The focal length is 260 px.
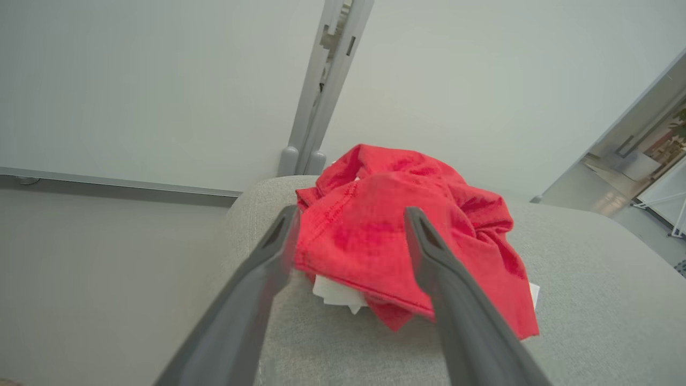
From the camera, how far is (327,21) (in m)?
0.445

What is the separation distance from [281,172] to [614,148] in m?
3.474

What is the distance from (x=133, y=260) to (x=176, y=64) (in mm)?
358

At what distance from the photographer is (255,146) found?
560 millimetres

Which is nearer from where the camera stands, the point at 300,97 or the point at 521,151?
the point at 300,97

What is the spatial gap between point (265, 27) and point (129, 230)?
18.20 inches

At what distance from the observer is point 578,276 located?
35.8 cm

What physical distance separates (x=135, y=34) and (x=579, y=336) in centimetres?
70.6

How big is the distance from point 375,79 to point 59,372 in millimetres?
689

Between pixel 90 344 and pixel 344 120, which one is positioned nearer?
pixel 90 344

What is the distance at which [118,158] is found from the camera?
49.8 centimetres

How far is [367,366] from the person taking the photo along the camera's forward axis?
0.552 ft

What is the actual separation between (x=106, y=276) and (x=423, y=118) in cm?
70.5

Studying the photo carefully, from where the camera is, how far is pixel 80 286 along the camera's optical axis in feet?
1.337

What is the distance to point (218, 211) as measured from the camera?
0.616 meters

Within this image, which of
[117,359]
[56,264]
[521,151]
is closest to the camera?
[117,359]

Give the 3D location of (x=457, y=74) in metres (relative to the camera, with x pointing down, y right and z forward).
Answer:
(-0.255, 0.249, 0.562)

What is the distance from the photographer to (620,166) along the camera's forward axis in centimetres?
249.2

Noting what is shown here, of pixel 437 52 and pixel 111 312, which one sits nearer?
pixel 111 312

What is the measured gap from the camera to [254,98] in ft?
1.622

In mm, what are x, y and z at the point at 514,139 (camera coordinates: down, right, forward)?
(-148, 485, 729)

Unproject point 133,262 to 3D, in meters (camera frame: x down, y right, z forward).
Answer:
(0.130, -0.383, 0.465)

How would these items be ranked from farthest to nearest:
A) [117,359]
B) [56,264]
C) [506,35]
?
[506,35] > [56,264] > [117,359]
